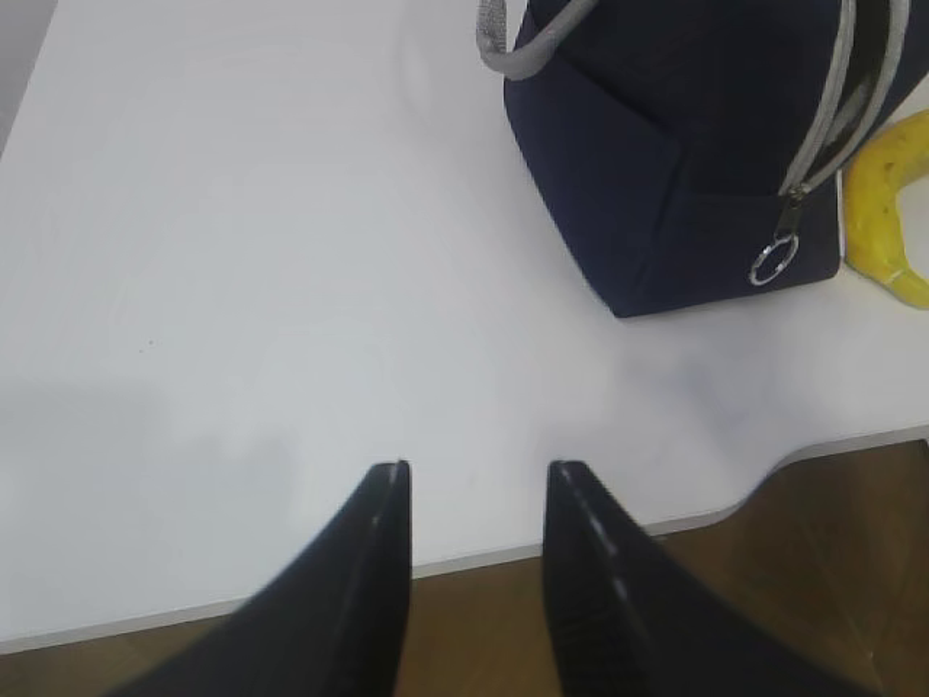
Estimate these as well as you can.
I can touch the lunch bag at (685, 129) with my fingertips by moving 93 mm right, 39 mm up and 224 mm forward.
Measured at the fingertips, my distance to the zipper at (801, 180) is 277 mm.
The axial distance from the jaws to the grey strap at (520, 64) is 285 mm.
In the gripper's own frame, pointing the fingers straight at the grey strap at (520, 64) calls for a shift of 24 mm right and 65 mm up.
